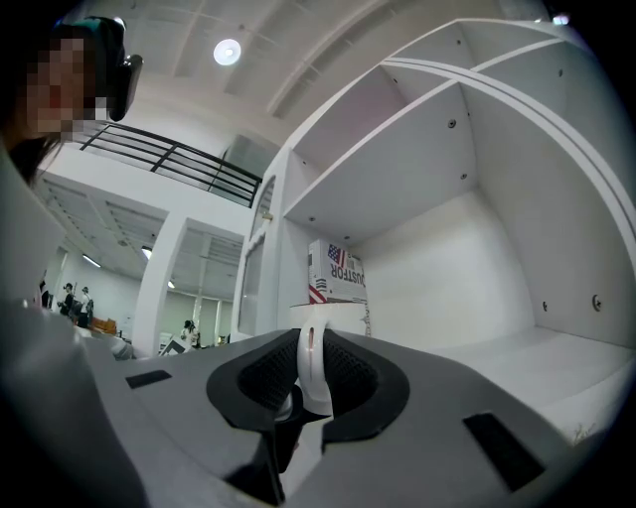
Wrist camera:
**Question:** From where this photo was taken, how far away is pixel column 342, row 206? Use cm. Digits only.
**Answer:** 31.6

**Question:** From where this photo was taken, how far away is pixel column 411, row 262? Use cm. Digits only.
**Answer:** 32.3

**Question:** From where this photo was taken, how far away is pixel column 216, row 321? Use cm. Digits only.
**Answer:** 564.8

